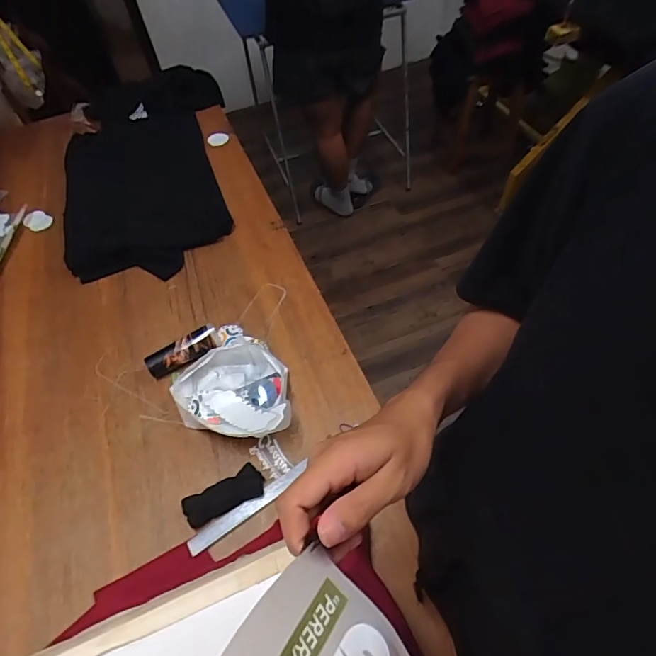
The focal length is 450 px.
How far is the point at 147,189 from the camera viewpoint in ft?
4.42

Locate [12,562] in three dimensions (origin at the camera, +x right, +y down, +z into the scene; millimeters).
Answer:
(-493, 367, 697)

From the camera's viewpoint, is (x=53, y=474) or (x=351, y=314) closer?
(x=53, y=474)

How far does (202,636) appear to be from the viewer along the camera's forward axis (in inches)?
19.50

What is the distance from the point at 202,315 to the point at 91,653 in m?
0.60

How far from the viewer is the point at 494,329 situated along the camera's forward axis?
418 millimetres

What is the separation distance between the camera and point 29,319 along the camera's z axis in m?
0.95

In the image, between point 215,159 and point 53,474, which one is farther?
point 215,159

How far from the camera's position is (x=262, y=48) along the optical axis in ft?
5.67

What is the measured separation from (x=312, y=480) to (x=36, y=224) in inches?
47.00

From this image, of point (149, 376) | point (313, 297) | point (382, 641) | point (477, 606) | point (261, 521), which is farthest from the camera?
point (313, 297)

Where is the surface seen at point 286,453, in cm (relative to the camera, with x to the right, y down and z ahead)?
(-7.2, 21.7, 77.2)

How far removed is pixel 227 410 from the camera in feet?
2.63

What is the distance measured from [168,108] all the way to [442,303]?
1.26 metres

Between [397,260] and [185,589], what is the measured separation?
5.732ft

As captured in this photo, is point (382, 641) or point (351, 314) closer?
point (382, 641)

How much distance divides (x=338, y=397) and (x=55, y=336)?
23.29 inches

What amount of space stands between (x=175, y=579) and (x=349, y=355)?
0.47 m

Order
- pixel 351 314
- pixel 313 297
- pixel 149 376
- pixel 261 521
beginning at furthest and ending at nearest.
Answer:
1. pixel 351 314
2. pixel 313 297
3. pixel 149 376
4. pixel 261 521

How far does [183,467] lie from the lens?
77.1 cm

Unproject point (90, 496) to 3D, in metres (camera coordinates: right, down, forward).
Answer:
(-0.399, 0.284, 0.748)

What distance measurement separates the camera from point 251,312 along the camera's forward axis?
938 mm

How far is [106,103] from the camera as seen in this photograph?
1325 mm
